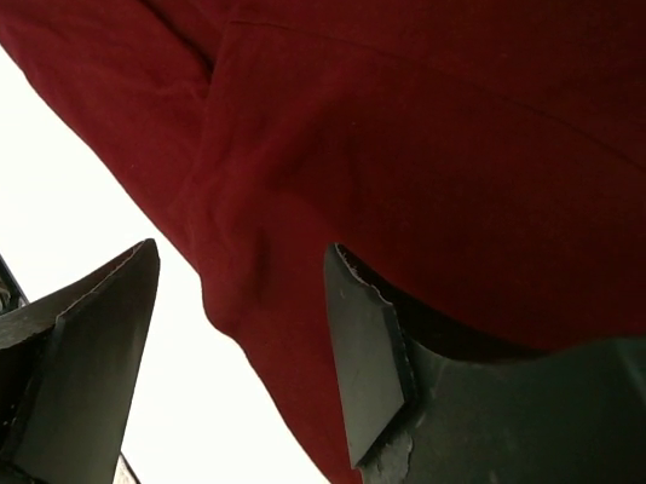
### Is the maroon cloth at (407, 84) positioned less than 16 cm from the arm's fingertips? True or false?
true

